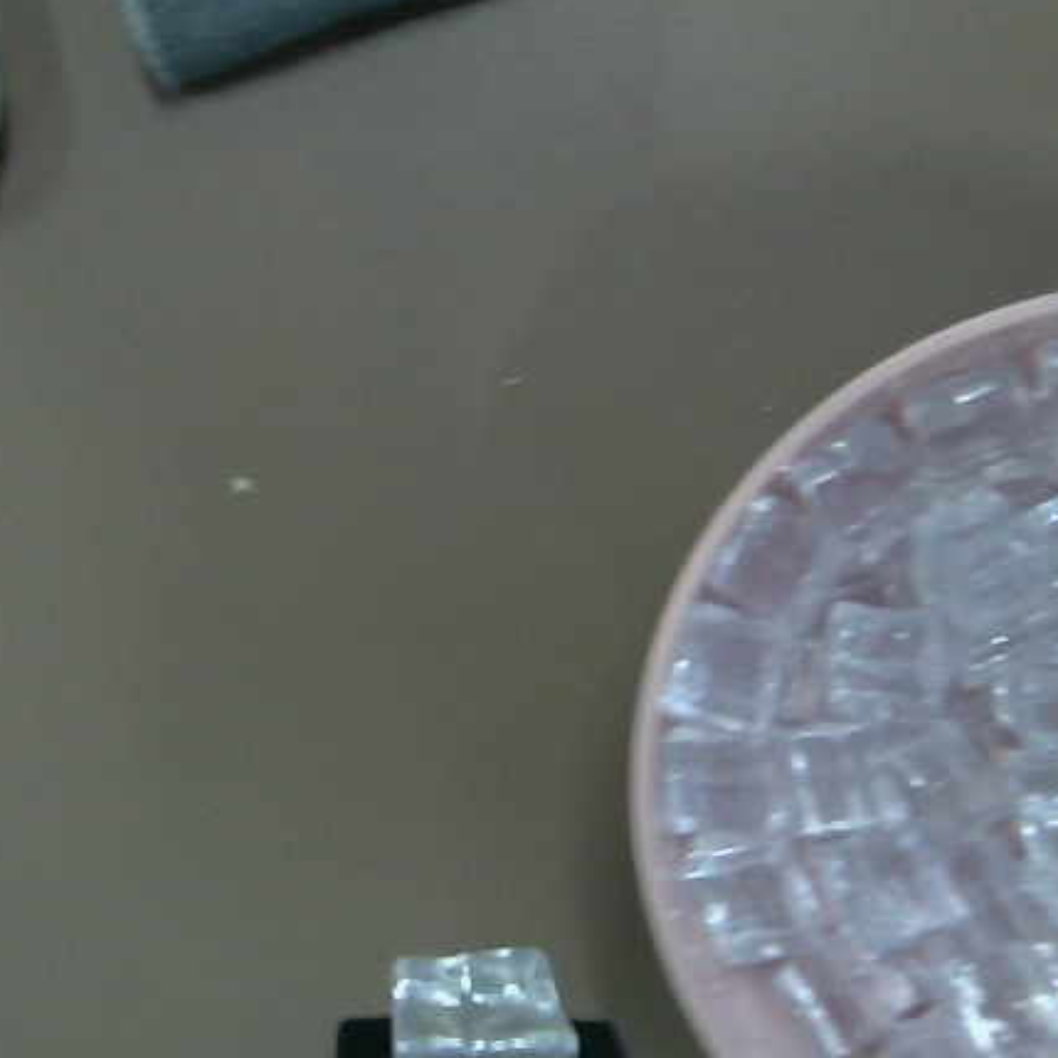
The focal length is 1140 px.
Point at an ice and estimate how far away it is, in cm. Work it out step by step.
Location: (484, 1002)
Opposite edges: (393, 1002), (558, 1002)
Size in pixels = 558 - 393 = 165 px
Real size ~ 2.0 cm
Distance = focal length * real size / size in pixels = 1140 * 2.0 / 165 = 13.8 cm
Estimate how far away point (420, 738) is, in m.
0.329
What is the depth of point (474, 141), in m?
0.318
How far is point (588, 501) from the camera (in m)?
0.318
